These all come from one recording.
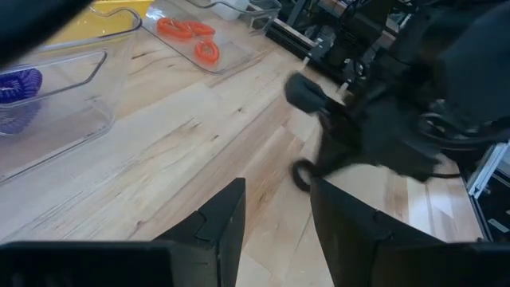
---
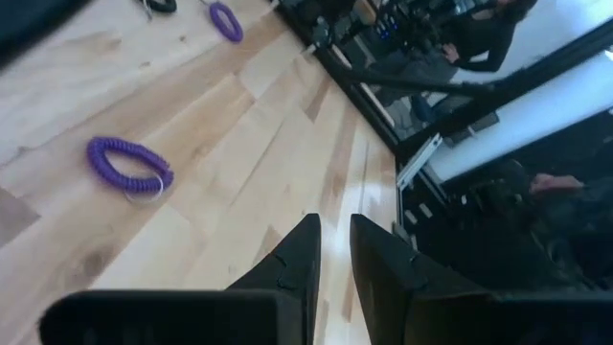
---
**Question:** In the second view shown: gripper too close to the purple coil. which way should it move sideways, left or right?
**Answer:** right

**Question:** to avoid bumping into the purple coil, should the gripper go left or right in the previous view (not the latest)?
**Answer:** right

